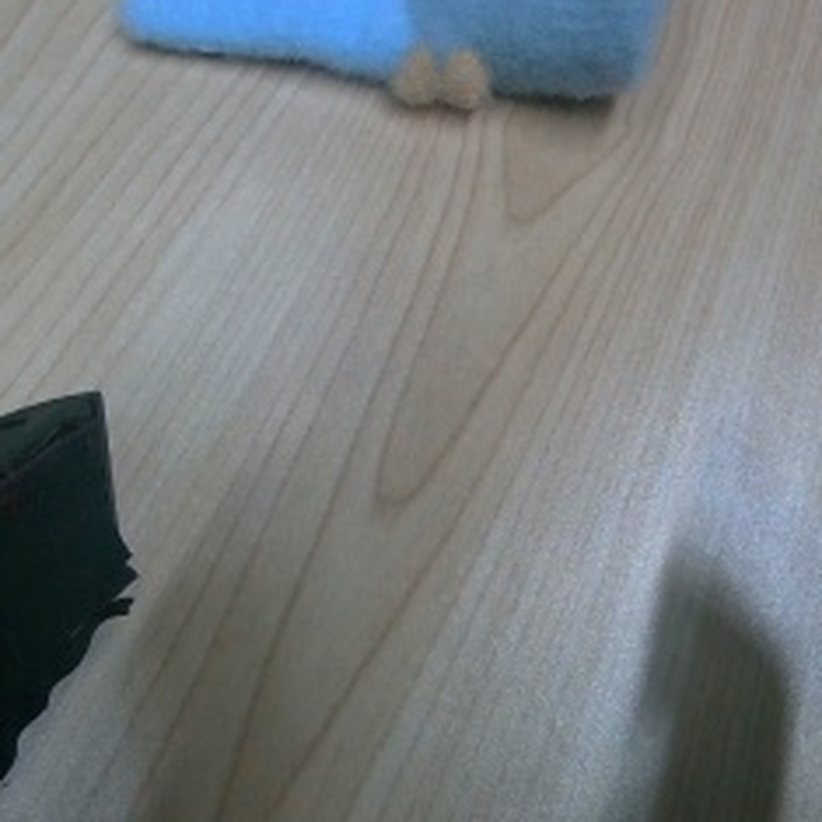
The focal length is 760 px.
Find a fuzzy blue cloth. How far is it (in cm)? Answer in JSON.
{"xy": [557, 36], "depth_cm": 13.7}
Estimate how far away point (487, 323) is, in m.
0.126
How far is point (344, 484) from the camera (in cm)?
11.3
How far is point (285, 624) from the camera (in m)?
0.103
